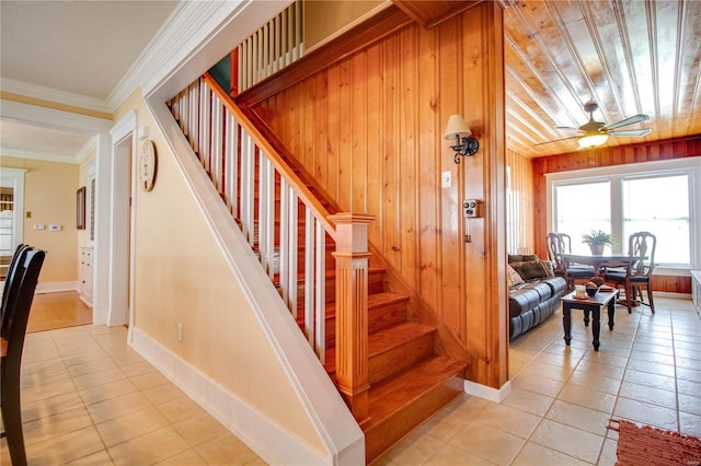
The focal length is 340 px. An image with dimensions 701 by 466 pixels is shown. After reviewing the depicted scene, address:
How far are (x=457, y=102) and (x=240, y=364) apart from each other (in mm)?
2191

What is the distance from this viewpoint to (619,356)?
9.93 feet

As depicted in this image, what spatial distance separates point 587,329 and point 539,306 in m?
0.66

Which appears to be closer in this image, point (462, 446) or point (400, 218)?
point (462, 446)

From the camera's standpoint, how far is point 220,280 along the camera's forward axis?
6.90ft

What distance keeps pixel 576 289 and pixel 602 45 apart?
2.28 metres

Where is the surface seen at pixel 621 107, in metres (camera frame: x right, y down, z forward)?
(3.58, -1.66, 4.51)

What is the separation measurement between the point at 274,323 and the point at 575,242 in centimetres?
727

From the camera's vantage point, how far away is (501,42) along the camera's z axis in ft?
7.32

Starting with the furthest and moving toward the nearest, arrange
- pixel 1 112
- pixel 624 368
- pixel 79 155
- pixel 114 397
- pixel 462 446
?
pixel 79 155, pixel 1 112, pixel 624 368, pixel 114 397, pixel 462 446

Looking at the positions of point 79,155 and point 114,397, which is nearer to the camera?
point 114,397

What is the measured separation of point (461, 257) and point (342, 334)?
3.70 feet

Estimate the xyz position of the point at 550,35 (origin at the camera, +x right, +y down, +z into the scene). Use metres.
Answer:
(1.72, -1.70, 2.93)

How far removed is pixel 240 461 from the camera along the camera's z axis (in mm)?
1673

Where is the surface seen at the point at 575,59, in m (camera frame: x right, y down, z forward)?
(2.17, -1.67, 3.29)

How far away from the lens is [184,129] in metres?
2.94

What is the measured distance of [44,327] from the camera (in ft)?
13.0

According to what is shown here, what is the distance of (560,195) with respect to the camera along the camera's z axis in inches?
284

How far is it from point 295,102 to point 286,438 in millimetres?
3179

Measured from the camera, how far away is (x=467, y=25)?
2.32 metres

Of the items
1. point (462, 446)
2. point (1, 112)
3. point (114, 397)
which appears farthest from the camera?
point (1, 112)

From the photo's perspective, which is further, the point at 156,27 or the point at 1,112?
the point at 1,112

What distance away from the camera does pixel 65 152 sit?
20.7ft
